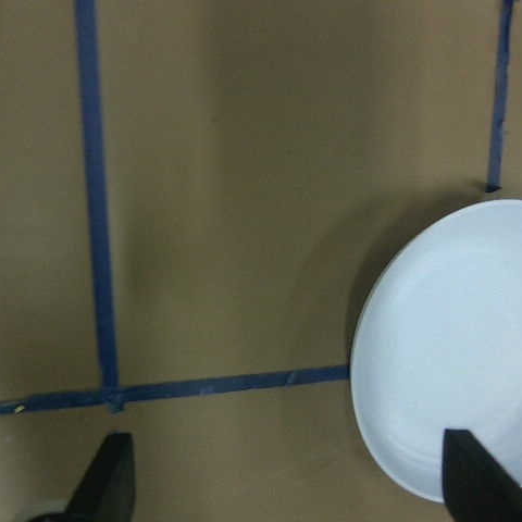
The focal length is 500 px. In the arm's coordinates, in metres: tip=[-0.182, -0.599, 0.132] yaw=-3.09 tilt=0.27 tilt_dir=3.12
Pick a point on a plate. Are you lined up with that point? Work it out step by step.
Plate: pixel (481, 348)
Where the gripper would land: (204, 334)
Offset right in the picture ≈ 0.192 m
Offset up in the picture ≈ -0.029 m
Picture right, in the arm's axes = (cos(yaw), sin(yaw)) = (cos(-3.09), sin(-3.09)) = (-0.999, -0.052)
Picture up, in the arm's axes = (-sin(yaw), cos(yaw)) = (0.052, -0.999)
Move = offset right × picture right + offset up × picture up = 0.192 × (-0.999, -0.052) + (-0.029) × (0.052, -0.999) = (-0.193, 0.019) m
Goal = tip + move = (-0.182, -0.599) + (-0.193, 0.019) = (-0.375, -0.580) m
Length of the move = √((-0.193)² + 0.019²) = 0.194 m
Lined up (within 0.02 m)? 0.194 ≥ 0.02, so no
